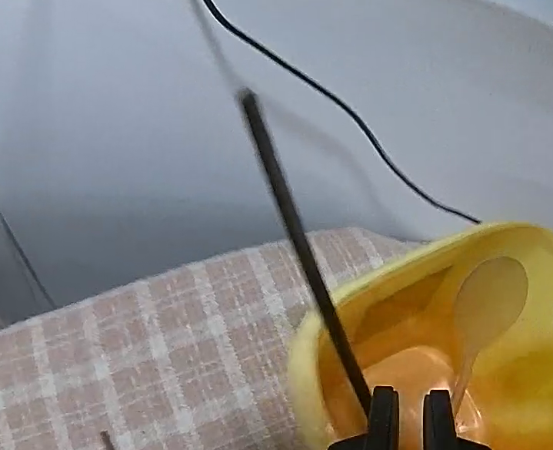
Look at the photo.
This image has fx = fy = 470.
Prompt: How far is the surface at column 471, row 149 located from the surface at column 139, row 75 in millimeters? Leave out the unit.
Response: 216

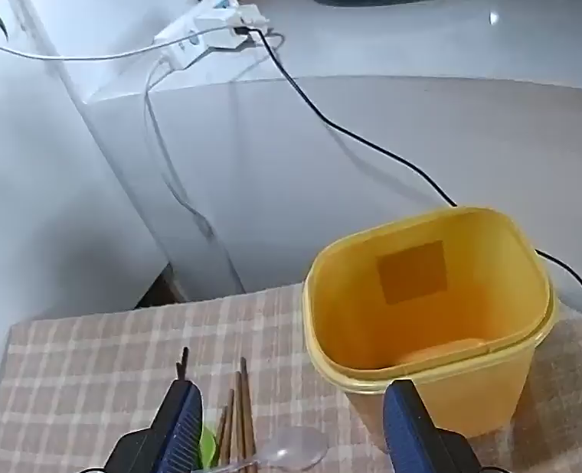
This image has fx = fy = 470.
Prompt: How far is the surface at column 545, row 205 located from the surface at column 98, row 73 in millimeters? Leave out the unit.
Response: 568

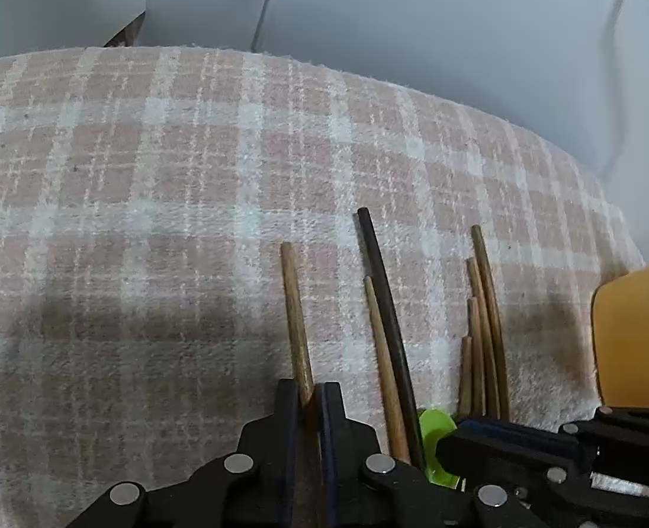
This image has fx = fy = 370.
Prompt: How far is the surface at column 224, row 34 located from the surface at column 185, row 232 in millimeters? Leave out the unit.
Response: 268

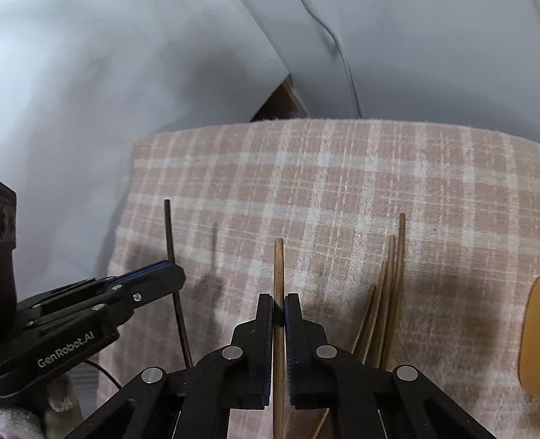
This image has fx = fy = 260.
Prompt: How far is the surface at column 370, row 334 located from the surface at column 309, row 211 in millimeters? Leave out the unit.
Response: 98

